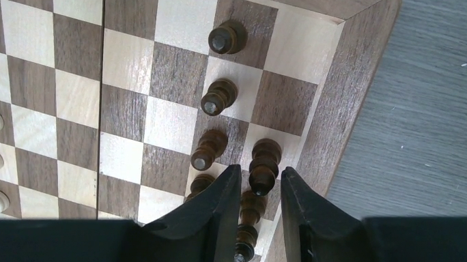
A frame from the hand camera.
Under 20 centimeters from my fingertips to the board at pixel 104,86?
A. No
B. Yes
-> B. Yes
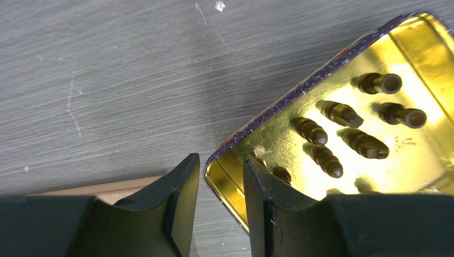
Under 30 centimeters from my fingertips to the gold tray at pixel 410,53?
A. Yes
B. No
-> A. Yes
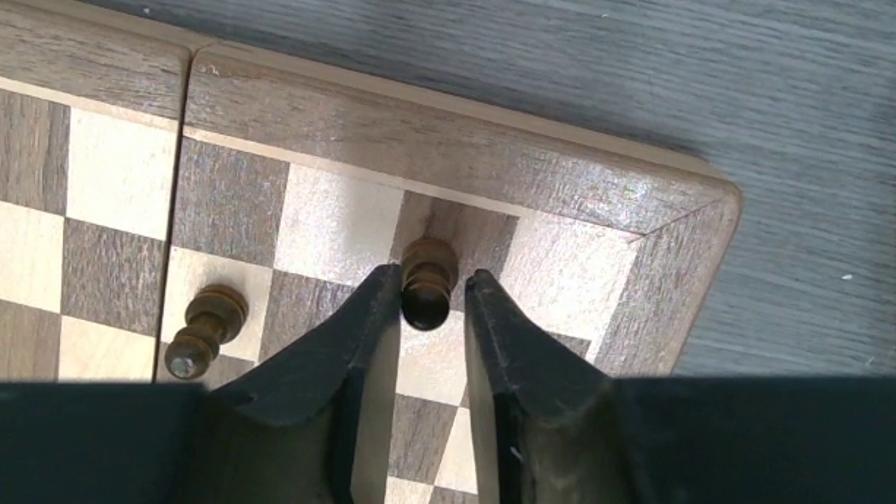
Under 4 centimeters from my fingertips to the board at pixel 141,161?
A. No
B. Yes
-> A. No
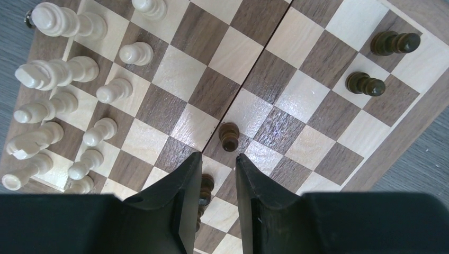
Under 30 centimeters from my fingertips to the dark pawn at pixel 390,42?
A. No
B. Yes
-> B. Yes
